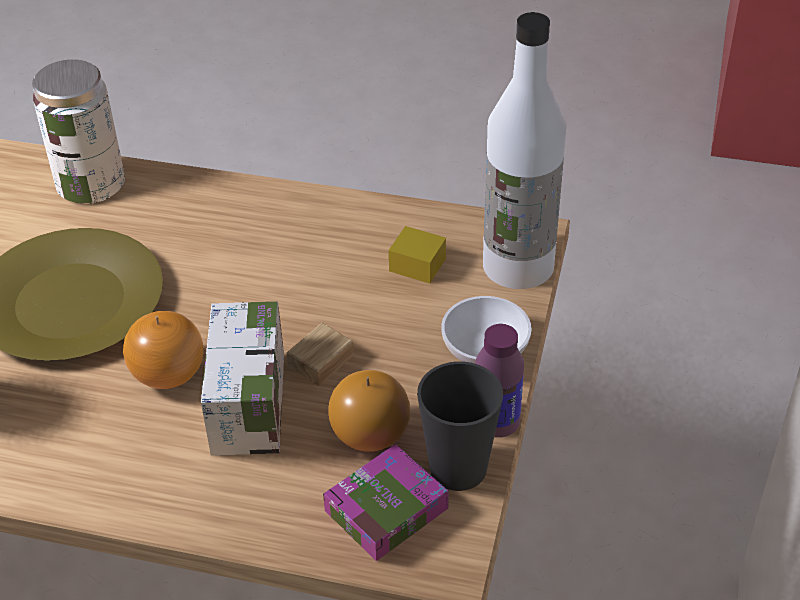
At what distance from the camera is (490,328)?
3.853ft

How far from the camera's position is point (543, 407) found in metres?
2.072

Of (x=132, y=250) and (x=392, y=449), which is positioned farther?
(x=132, y=250)

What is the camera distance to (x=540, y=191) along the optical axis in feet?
4.217

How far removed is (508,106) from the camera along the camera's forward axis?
4.069ft

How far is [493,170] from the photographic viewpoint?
1.287 m

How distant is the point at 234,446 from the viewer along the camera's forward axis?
3.984ft

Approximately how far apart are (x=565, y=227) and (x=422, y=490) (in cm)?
41.2

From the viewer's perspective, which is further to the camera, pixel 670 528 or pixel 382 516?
pixel 670 528

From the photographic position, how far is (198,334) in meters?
1.267

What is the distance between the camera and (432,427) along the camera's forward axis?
1127mm

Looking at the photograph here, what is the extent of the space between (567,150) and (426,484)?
1477 millimetres

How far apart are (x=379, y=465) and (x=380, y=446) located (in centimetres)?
2.4

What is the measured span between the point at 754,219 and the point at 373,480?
142.0 centimetres

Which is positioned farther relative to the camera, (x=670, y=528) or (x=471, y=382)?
(x=670, y=528)

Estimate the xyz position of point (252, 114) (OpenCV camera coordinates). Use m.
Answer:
(-0.296, -0.372, 2.636)

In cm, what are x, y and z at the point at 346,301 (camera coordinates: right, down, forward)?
(-5.6, 0.2, 136.7)
